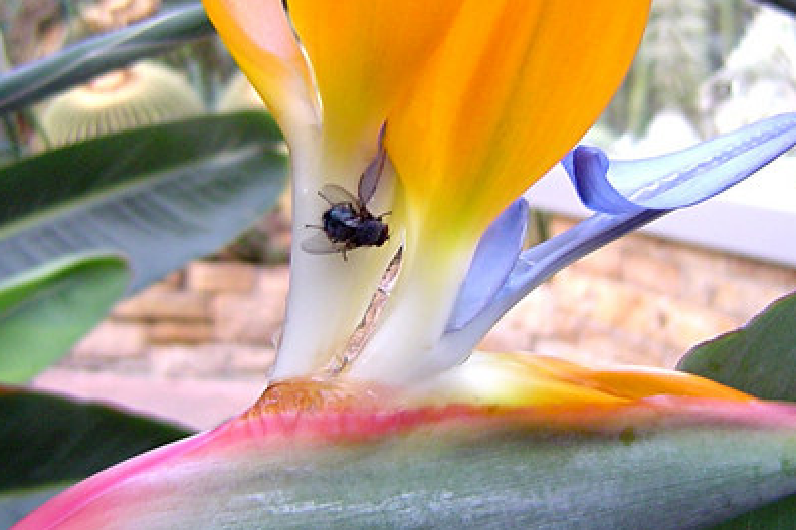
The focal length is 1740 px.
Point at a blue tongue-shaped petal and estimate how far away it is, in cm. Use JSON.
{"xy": [616, 211], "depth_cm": 24.3}
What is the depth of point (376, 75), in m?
0.241
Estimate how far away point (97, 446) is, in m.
0.400
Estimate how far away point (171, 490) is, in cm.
21.1
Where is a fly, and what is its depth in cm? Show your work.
Pixel: (350, 215)
Edges: (330, 251), (380, 137)
Apparent size = sqrt((380 - 330)^2 + (251 - 137)^2) = 124 px
Actual size ≈ 1.9 cm
Distance from the camera = focal length * actual size / apparent size = 1740 * 1.9 / 124 = 26.7 cm
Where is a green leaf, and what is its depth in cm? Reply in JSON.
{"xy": [37, 227], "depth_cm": 58.3}
